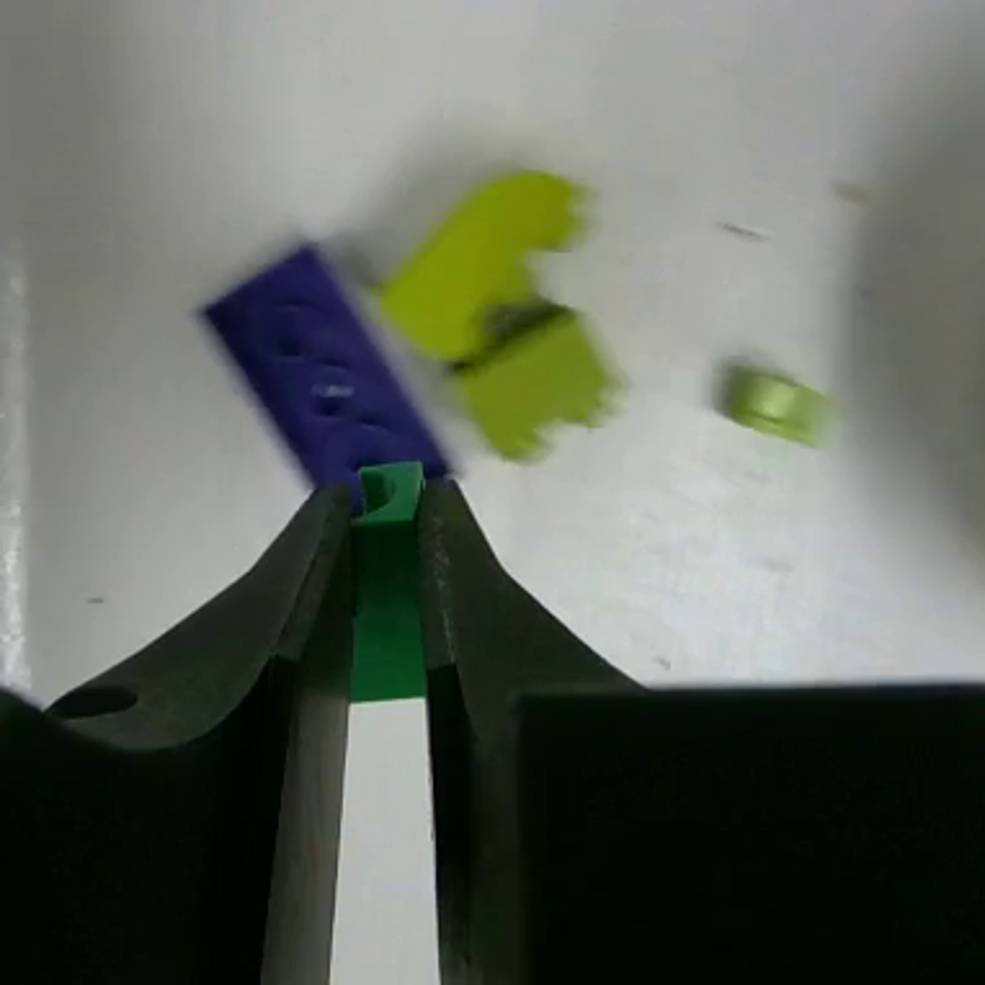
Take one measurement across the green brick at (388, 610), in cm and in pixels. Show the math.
True size ~ 3.4 cm
Edge pixels: (388, 465), (388, 702)
Size in the image = 702 - 465 = 237 px
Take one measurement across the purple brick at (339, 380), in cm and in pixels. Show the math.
True size ~ 2.9 cm
Edge pixels: (274, 421), (383, 353)
Size in the image = sqrt((383 - 274)**2 + (421 - 353)**2) = 128 px
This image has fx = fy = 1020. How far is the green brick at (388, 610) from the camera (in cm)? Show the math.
Depth = focal length * true size / size in the image = 1020 * 3.4 / 237 = 14.6 cm
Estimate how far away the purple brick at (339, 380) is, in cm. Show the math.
Depth = focal length * true size / size in the image = 1020 * 2.9 / 128 = 23.1 cm
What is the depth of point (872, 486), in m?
0.25
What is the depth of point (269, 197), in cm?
23.5
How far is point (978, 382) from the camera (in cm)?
24.7
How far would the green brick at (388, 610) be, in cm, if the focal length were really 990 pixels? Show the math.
Depth = focal length * true size / size in the image = 990 * 3.4 / 237 = 14.2 cm
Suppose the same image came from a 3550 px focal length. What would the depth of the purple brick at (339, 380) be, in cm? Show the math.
Depth = focal length * true size / size in the image = 3550 * 2.9 / 128 = 80.4 cm
